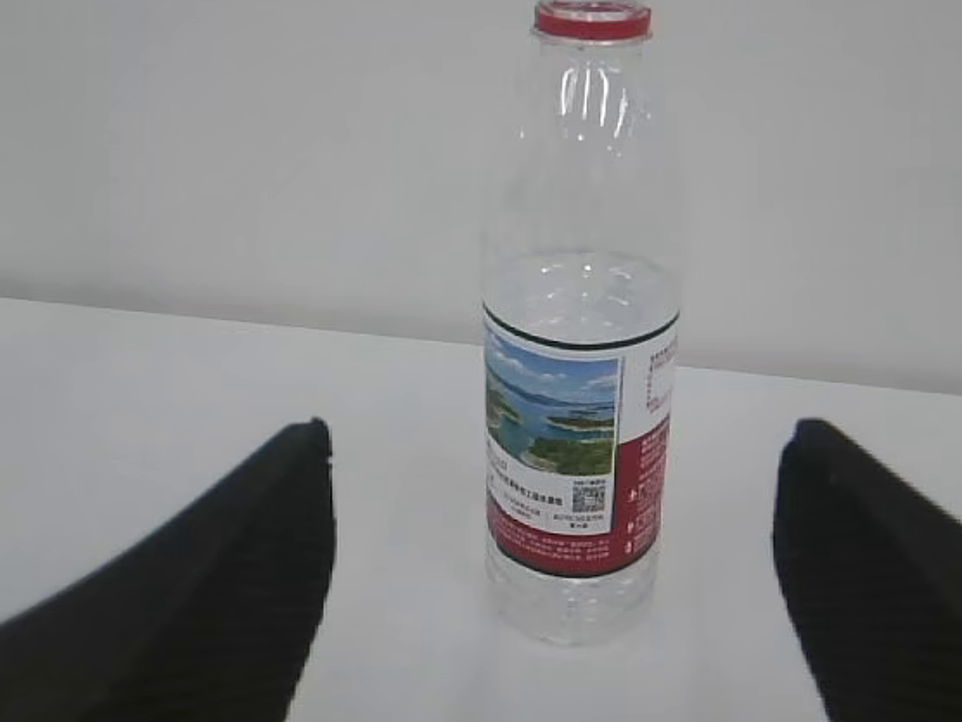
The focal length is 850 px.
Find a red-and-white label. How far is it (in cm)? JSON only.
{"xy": [578, 418], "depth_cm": 25.2}
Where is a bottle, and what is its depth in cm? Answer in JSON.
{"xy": [582, 194], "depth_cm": 23.5}
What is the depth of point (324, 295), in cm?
50.8
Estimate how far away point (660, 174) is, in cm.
44.2
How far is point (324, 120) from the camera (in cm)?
45.6
